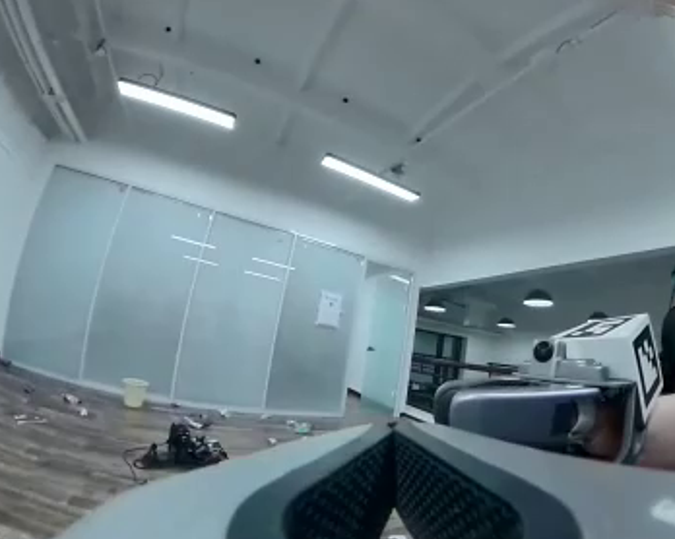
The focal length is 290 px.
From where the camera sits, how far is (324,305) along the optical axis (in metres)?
4.073

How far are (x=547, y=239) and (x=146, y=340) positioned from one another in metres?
4.713

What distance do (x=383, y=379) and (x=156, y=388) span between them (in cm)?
331.5

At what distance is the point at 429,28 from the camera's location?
2146 mm

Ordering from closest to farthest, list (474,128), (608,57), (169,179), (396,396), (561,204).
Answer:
1. (608,57)
2. (561,204)
3. (474,128)
4. (169,179)
5. (396,396)

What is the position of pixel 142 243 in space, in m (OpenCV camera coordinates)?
(-2.347, -0.327, 3.289)

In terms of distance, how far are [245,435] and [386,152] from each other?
378.5 cm

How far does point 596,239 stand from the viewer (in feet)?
7.122

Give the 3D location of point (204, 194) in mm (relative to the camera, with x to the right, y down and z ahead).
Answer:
(-1723, -960, 3666)

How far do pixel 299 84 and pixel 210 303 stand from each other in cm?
275.7

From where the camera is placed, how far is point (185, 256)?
3473 millimetres

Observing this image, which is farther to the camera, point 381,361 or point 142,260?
point 381,361

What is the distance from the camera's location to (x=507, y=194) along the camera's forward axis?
3.383 m

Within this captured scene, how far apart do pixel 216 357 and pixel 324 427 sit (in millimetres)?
1557

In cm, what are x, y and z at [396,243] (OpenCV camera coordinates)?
(95.3, -43.4, 467.2)

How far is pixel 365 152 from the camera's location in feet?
12.822

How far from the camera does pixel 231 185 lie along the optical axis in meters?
3.822

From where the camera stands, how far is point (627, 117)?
1.926m

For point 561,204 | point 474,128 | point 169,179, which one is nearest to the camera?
point 561,204

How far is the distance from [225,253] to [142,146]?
70.80 inches

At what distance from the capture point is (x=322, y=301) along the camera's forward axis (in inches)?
160.48

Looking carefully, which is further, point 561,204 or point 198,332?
point 198,332

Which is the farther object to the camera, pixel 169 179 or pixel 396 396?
pixel 396 396
